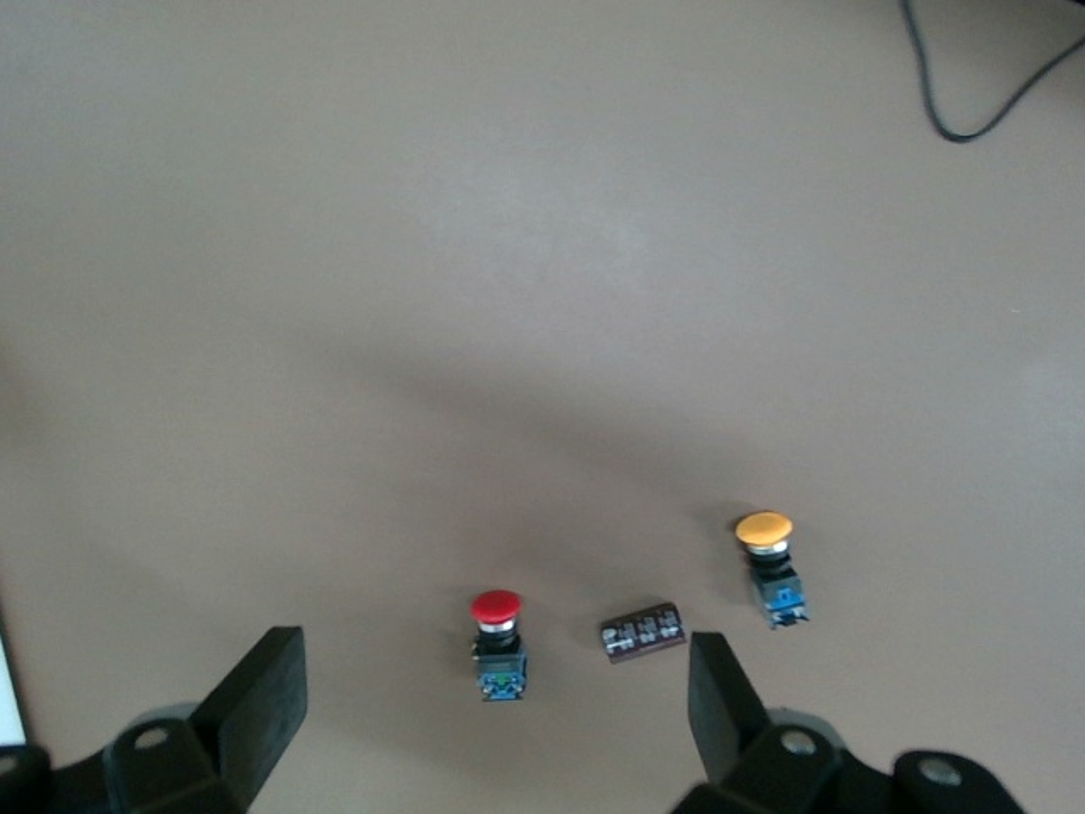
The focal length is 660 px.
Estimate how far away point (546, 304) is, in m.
0.480
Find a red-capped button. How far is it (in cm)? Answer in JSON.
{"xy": [495, 606], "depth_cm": 49.6}
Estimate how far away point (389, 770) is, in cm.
54.1
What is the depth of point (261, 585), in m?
0.519
